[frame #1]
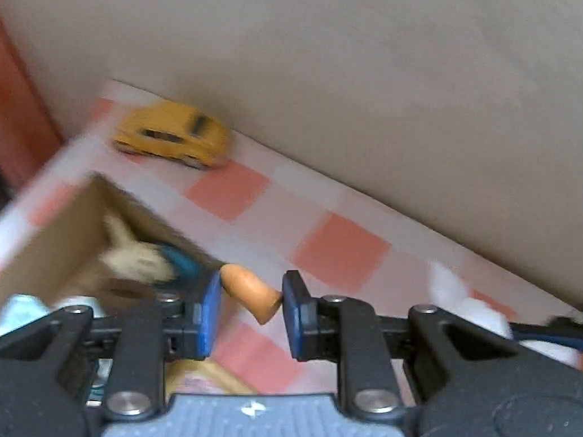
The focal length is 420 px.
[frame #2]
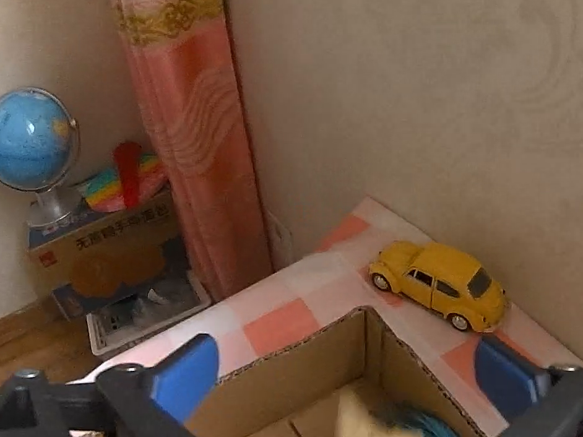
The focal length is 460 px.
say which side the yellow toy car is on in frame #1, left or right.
Left.
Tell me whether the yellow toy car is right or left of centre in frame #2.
Right.
